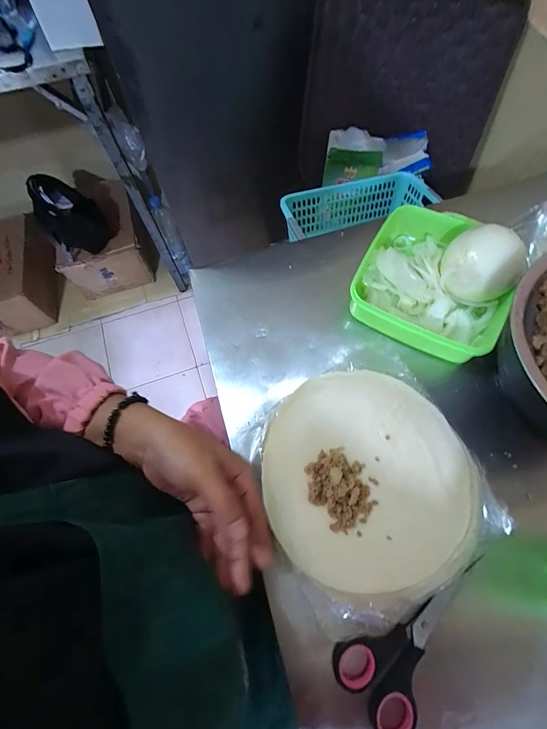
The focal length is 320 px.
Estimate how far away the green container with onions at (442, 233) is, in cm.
33.4
